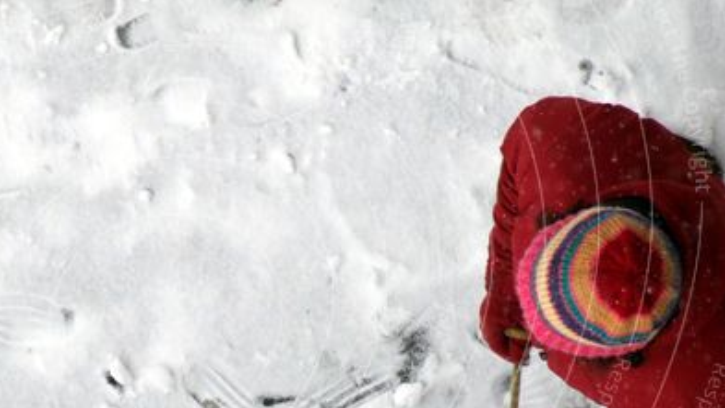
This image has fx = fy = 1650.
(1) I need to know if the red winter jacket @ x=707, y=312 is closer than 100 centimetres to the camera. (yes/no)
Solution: no
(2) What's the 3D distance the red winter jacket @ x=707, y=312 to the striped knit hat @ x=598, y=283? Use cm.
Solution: 26
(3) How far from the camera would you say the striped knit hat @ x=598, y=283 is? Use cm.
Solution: 220
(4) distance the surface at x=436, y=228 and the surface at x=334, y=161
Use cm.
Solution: 21
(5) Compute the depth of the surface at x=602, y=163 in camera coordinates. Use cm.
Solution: 249
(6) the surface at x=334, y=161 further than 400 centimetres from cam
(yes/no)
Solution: no
